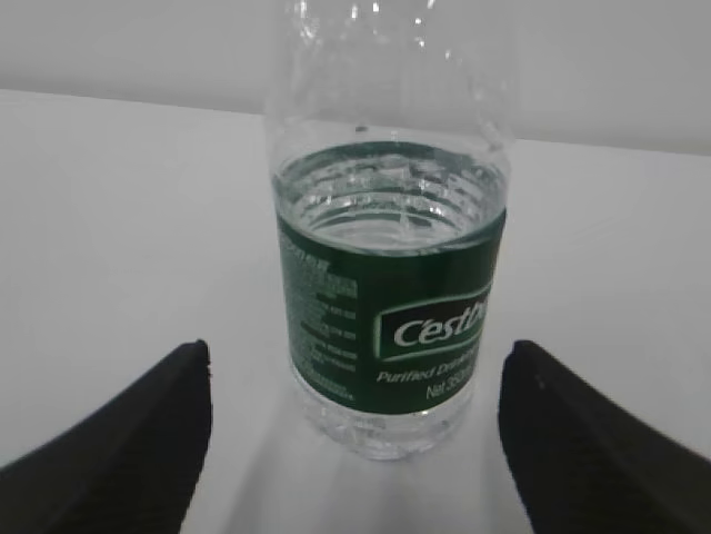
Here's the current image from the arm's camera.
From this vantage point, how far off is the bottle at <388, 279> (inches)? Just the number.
4.9
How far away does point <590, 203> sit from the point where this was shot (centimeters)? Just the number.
29.5
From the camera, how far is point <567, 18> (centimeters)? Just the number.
33.2
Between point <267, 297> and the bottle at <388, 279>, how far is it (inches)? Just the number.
4.6
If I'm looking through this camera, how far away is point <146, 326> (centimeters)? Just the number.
21.9
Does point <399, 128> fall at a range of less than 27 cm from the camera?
nope
